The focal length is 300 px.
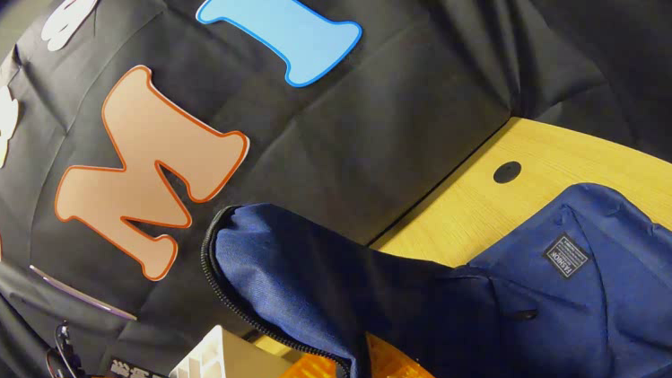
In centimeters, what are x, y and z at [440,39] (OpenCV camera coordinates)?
(19.7, -34.0, 46.6)

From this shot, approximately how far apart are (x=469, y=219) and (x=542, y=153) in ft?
0.696

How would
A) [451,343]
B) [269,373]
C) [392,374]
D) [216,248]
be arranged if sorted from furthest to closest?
1. [269,373]
2. [451,343]
3. [216,248]
4. [392,374]

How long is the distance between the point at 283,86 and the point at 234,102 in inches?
3.60

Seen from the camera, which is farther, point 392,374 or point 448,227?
point 448,227

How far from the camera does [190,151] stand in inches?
18.67

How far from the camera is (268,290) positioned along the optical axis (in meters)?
0.108

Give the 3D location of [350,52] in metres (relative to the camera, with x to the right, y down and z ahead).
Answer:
(0.021, -0.279, 0.462)

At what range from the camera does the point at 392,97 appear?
1.616 feet

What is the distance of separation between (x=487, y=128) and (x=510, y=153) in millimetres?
90

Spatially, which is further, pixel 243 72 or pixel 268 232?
pixel 243 72

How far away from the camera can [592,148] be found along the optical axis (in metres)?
0.347

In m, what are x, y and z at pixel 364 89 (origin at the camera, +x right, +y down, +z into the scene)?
(0.048, -0.203, 0.484)

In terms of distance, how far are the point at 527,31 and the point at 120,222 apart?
37.96 inches

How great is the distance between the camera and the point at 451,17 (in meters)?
0.448

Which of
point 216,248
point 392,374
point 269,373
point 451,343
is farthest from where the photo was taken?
point 269,373

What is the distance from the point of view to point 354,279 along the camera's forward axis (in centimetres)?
15.3

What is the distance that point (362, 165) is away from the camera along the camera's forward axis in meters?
0.527

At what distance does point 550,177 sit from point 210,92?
24.38 inches

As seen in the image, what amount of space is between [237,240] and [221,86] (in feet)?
1.469

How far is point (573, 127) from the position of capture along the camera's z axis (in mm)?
451

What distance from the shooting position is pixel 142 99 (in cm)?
43.2

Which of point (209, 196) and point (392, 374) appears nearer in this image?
point (392, 374)
